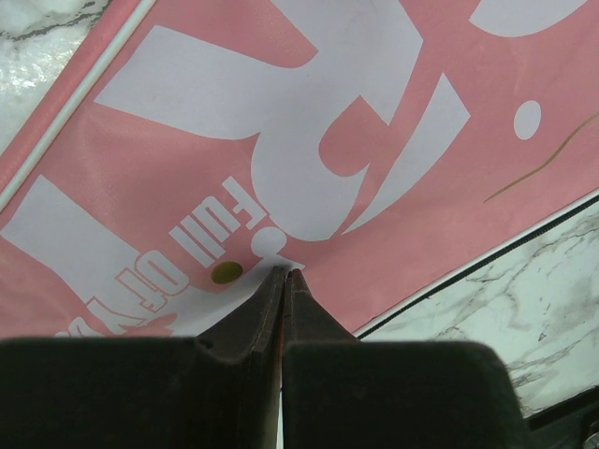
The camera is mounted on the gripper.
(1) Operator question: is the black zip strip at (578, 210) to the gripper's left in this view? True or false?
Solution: False.
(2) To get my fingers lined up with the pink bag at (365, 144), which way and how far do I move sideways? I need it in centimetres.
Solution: 3.0 cm right, more or less.
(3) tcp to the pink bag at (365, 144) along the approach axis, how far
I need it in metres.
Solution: Around 0.032 m forward.
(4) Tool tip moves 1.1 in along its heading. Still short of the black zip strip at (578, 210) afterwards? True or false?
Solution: True.
